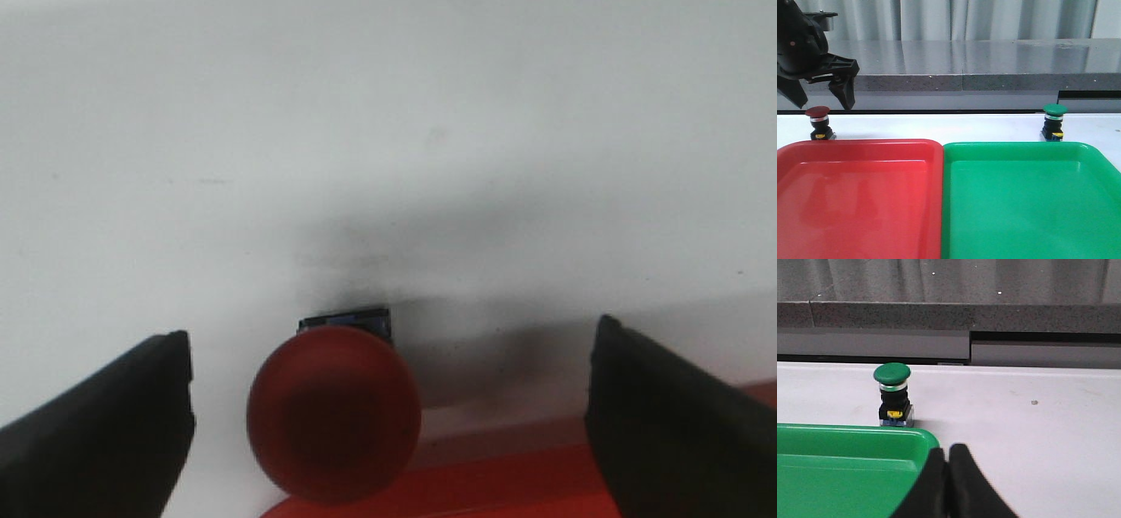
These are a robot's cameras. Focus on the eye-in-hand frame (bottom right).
- Give me the fingertip distance to the flat green plastic tray seen at 803,479.
a) 14.2 centimetres
b) 28.7 centimetres
c) 57.7 centimetres
- b
- Quick one: fingertip distance to the small green mushroom-cap push button seen at 892,374?
a) 27.1 centimetres
b) 13.6 centimetres
- a
